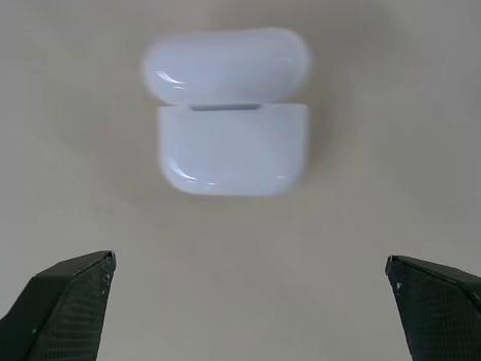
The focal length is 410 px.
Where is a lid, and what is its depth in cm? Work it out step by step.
Pixel: (244, 66)
Edge pixels: (144, 72), (309, 63)
Apparent size = √((309 − 144)² + (72 − 63)²) = 165 px
Real size ≈ 4.7 cm
Distance = focal length × real size / apparent size = 410 × 4.7 / 165 = 11.7 cm
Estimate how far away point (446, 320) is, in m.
0.076
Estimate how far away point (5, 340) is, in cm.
6.2
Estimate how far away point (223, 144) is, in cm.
12.6
